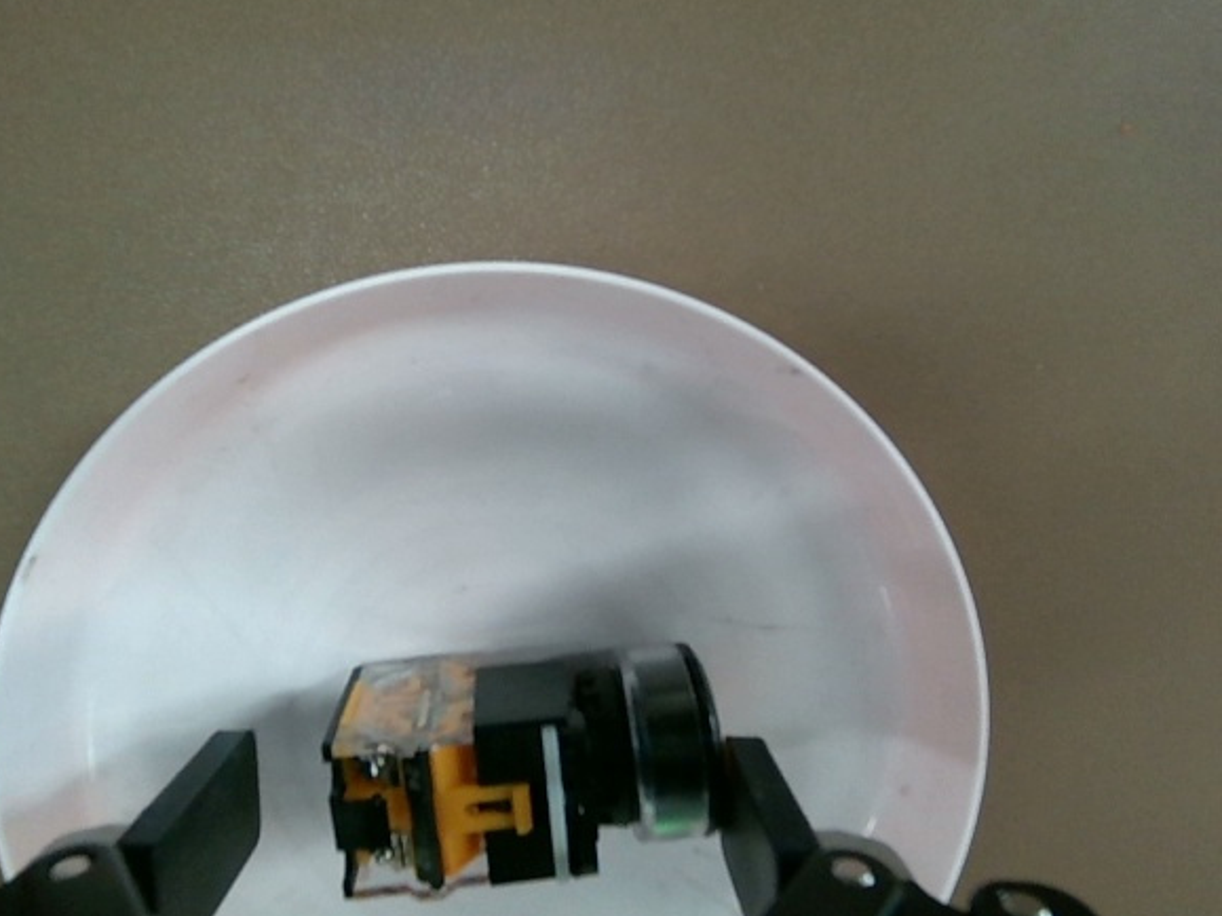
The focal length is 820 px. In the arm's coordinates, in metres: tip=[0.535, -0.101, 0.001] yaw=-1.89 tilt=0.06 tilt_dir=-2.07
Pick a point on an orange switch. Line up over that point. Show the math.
Orange switch: pixel (511, 794)
Where the gripper would land: (498, 758)
Error right in the image ~ 0.003 m
Error up in the image ~ 0.010 m (as if seen from straight overhead; perspective puts the point's pixel below the landing spot)
Image right, in the arm's axes = (cos(yaw), sin(yaw)) = (cos(-1.89), sin(-1.89)) = (-0.314, -0.949)
Image up, in the arm's axes = (-sin(yaw), cos(yaw)) = (0.949, -0.314)
Move = error right * image right + error up * image up = 0.003 * (-0.314, -0.949) + 0.010 * (0.949, -0.314) = (0.009, -0.006) m
Target = tip + move = (0.535, -0.101) + (0.009, -0.006) = (0.544, -0.107) m
Length of the move = sqrt(0.009**2 + (-0.006)**2) = 0.011 m
Already lined up (within 0.02 m)? 0.011 < 0.02, so yes
